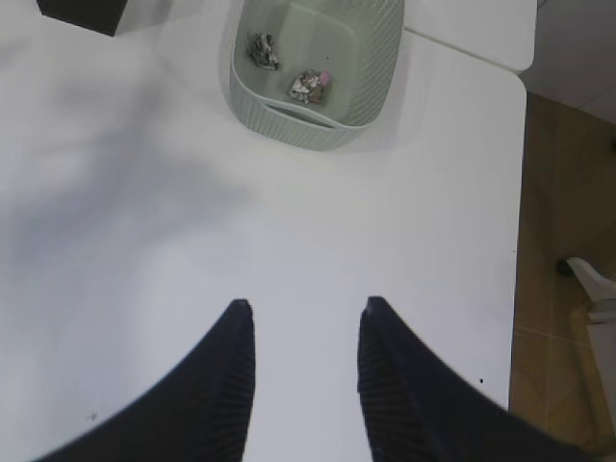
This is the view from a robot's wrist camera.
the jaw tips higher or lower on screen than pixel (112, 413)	higher
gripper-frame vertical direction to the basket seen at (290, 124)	down
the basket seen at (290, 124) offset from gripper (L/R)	left: 0.8cm
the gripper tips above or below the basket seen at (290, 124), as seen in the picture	below
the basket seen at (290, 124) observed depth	44.4cm
